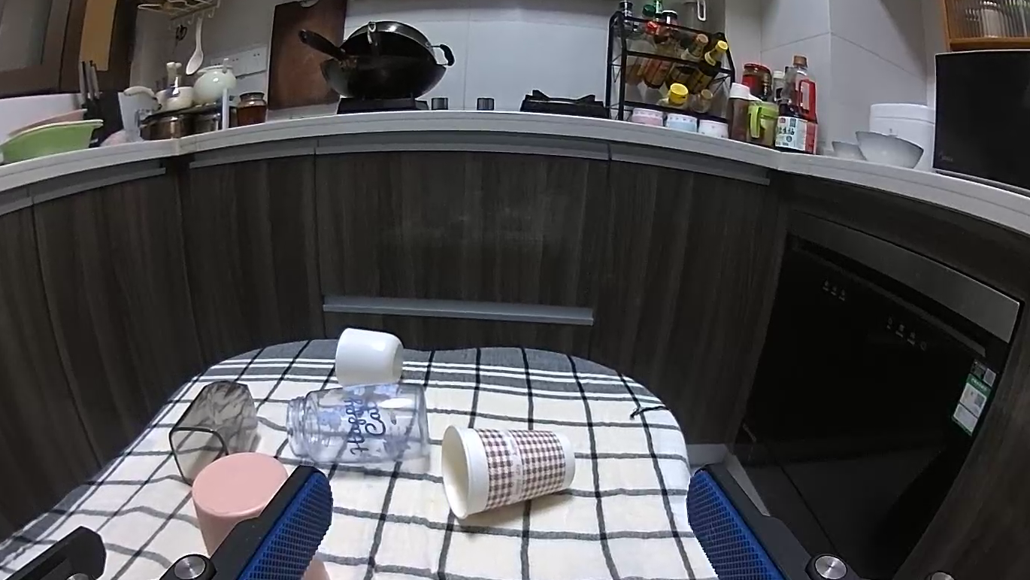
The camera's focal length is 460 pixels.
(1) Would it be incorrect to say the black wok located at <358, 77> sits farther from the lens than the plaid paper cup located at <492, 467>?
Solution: no
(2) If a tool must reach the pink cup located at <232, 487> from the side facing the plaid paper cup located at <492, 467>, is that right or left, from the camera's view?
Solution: right
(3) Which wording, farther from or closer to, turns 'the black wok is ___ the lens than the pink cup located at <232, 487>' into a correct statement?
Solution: farther from
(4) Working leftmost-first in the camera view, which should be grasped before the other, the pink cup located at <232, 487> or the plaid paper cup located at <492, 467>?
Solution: the pink cup
